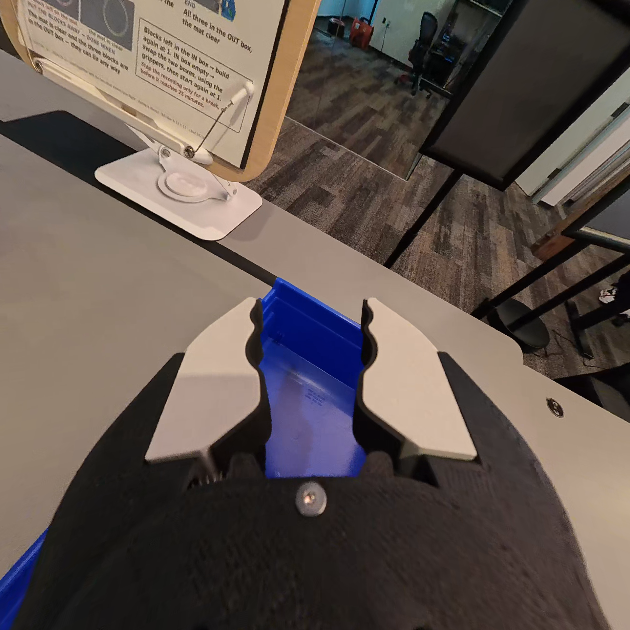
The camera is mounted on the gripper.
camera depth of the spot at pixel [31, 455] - 23 cm
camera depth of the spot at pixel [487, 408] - 7 cm
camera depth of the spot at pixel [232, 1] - 24 cm
